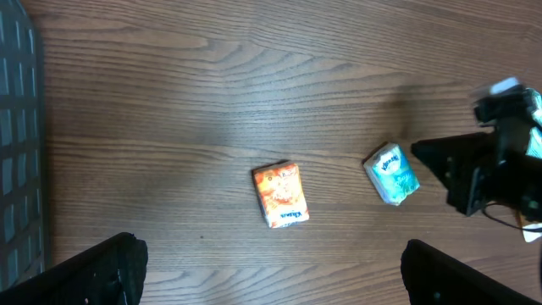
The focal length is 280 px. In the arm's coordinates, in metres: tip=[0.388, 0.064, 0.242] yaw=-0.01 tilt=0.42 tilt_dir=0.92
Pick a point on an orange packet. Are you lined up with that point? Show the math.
Orange packet: at (277, 178)
Where the gripper would land: (219, 155)
Gap right in the picture ≈ 0.065 m
Gap up in the picture ≈ -0.024 m
Picture right, in the arm's axes = (cos(yaw), sin(yaw)) = (cos(-0.01), sin(-0.01)) = (1.000, -0.010)
Picture up, in the arm's axes = (-sin(yaw), cos(yaw)) = (0.010, 1.000)
Move = gap right * picture right + gap up * picture up = 0.065 * (1.000, -0.010) + (-0.024) * (0.010, 1.000) = (0.065, -0.025) m
Goal = tip + move = (0.388, 0.064) + (0.065, -0.025) = (0.453, 0.039) m
Distance to move = sqrt(0.065^2 + (-0.025)^2) = 0.070 m
Lined up (within 0.02 m)? 0.070 >= 0.02, so no
